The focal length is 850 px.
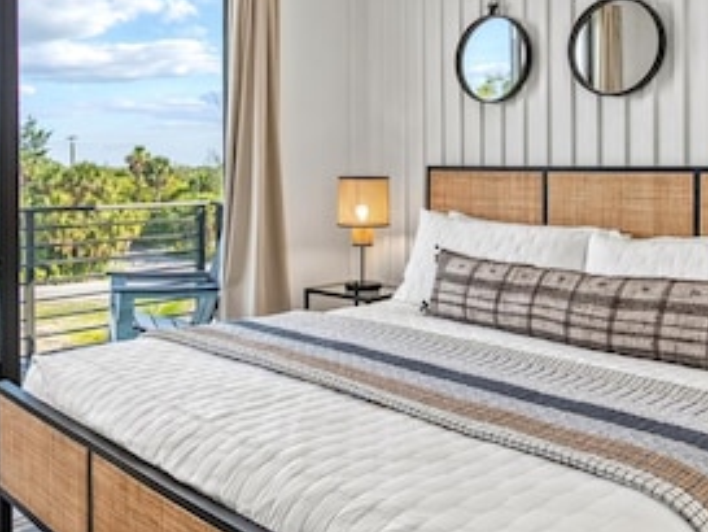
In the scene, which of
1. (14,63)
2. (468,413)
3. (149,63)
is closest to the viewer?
(468,413)

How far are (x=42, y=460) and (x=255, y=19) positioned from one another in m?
2.46

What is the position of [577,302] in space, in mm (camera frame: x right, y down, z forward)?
(781, 117, 3030)

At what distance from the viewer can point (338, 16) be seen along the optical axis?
4.73 m

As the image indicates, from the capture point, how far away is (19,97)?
357cm

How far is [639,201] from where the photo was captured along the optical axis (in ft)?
11.7

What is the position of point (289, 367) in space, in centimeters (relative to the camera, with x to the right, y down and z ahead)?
(-20, 29, 260)

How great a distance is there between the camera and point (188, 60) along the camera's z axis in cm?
439

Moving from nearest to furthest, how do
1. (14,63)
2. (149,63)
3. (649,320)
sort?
(649,320), (14,63), (149,63)

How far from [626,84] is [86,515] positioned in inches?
105

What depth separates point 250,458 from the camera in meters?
1.97

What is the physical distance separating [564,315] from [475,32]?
1714 mm

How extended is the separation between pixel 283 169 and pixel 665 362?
7.79ft

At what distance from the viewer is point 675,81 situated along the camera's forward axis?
3.48m

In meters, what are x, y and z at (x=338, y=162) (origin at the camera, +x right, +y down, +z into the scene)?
(-0.09, -0.60, 4.84)

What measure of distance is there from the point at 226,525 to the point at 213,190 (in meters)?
2.78

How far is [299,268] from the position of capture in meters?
4.72

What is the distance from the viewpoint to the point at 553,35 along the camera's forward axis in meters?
3.86

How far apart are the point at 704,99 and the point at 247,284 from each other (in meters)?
2.31

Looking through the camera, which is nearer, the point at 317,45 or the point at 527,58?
the point at 527,58

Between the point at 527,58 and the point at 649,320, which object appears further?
the point at 527,58

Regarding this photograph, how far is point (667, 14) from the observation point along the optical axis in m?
3.46
